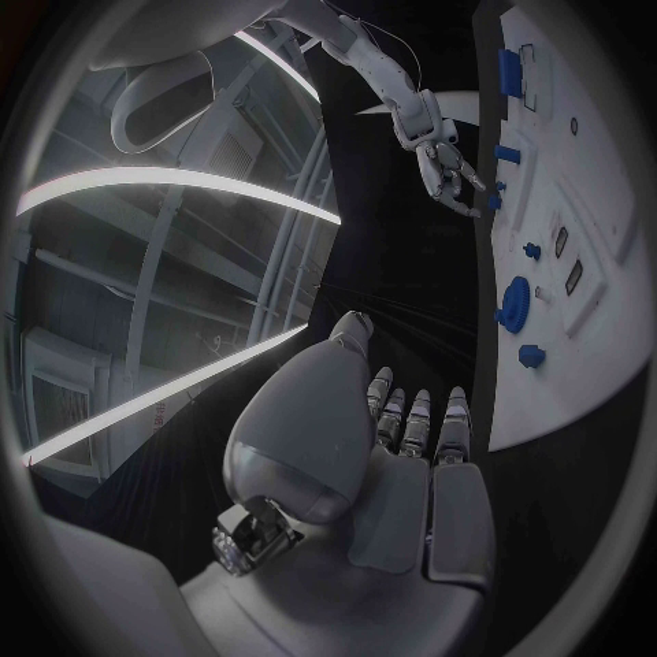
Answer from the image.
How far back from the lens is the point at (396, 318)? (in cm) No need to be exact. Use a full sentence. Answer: The point at (396, 318) lies at roughly 117 cm from the camera.
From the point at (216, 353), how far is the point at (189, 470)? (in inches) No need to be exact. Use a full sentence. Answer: Measured in 3D, the distance from the point at (216, 353) to the point at (189, 470) is 75 in.
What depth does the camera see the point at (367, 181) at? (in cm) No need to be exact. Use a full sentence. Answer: Along the camera's viewing axis, the point at (367, 181) is 126 cm out.
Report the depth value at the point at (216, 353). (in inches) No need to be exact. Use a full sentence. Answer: From the viewpoint of this photo, the point at (216, 353) is 85 in away.
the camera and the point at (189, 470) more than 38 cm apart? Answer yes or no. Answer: yes
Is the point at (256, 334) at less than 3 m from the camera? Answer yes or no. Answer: yes
